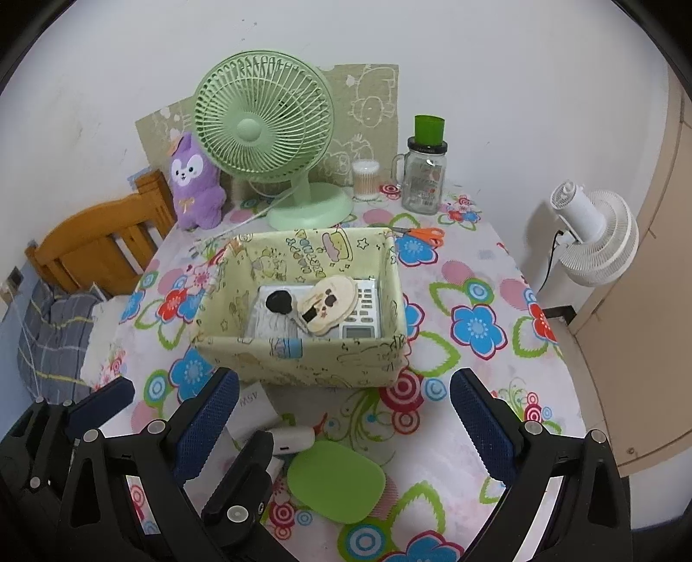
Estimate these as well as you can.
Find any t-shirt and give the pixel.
Can't see any t-shirt
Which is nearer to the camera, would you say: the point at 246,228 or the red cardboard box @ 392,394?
Red cardboard box not found
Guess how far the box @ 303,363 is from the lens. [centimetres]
22.7
